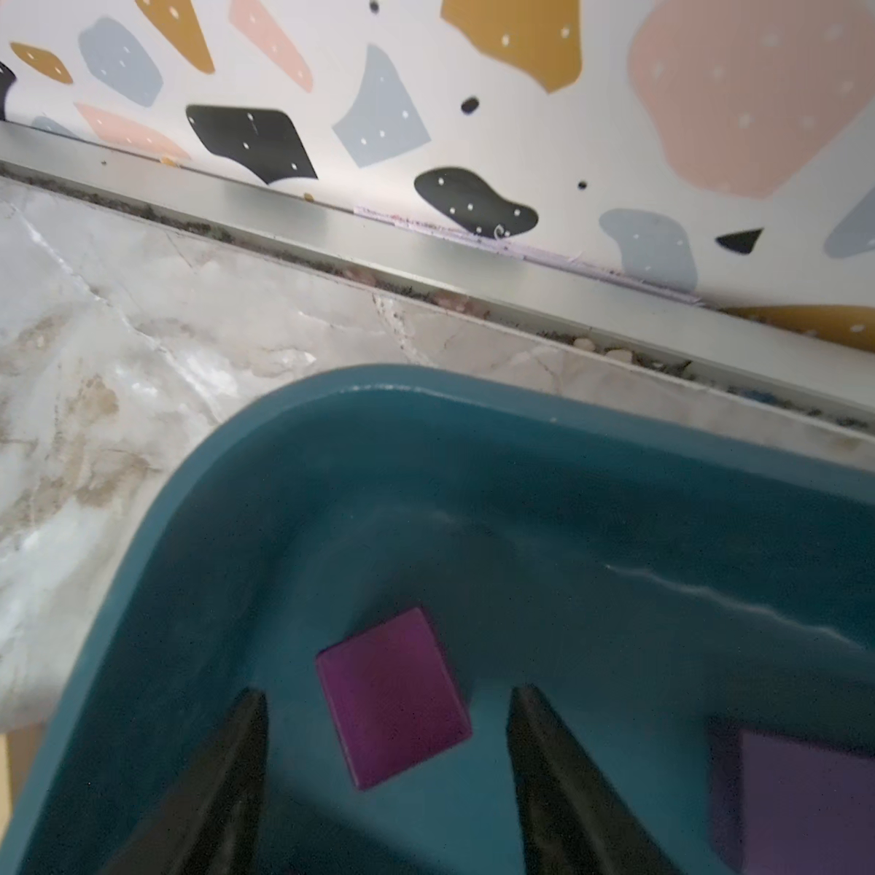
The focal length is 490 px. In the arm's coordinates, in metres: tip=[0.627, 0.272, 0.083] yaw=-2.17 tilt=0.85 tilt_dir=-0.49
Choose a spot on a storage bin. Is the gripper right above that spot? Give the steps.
Storage bin: at (534, 486)
Going straight down, the gripper lands at: (403, 703)
Offset right in the image ~ 0.034 m
Offset up in the image ~ 0.046 m
Image right, in the arm's axes = (cos(yaw), sin(yaw)) = (cos(-2.17), sin(-2.17)) = (-0.564, -0.826)
Image up, in the arm's axes = (-sin(yaw), cos(yaw)) = (0.826, -0.564)
Move = offset right * image right + offset up * image up = 0.034 * (-0.564, -0.826) + 0.046 * (0.826, -0.564) = (0.019, -0.054) m
Goal = tip + move = (0.627, 0.272) + (0.019, -0.054) = (0.646, 0.218) m
Distance to move = sqrt(0.019**2 + (-0.054)**2) = 0.057 m
Lined up (within 0.02 m)? 0.057 >= 0.02, so no
